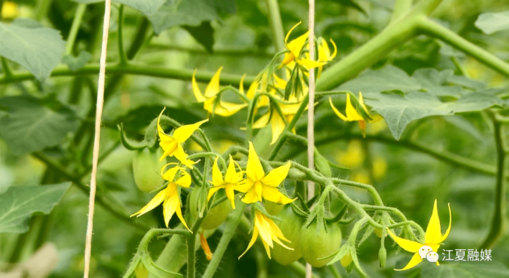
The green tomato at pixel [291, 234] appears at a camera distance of 12.9 in.
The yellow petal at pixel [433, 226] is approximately 0.2 in in width.
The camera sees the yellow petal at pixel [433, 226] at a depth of 11.6 in.
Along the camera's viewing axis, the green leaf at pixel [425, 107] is 14.9 in out.
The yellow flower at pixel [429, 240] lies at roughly 11.7 in from the camera.
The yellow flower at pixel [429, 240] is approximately 0.9 in in width.
